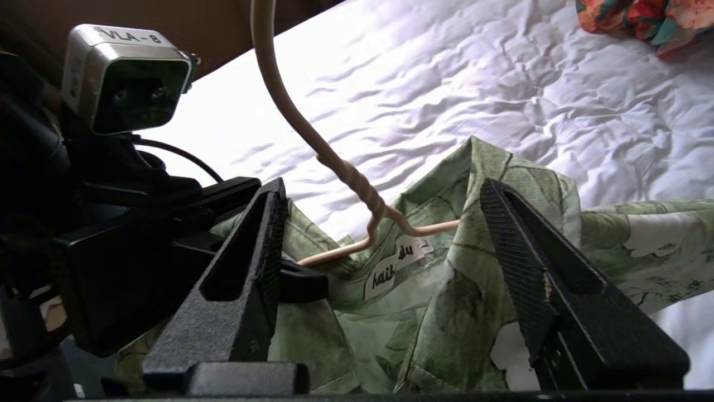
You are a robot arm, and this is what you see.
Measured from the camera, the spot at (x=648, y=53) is 66.1 cm away.
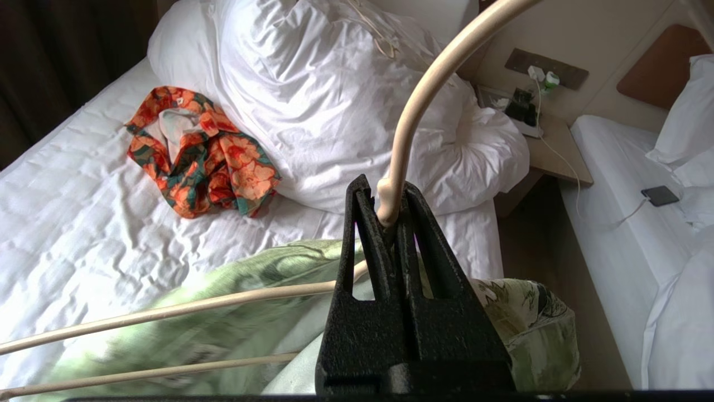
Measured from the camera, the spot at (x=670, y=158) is 138.1 cm away.
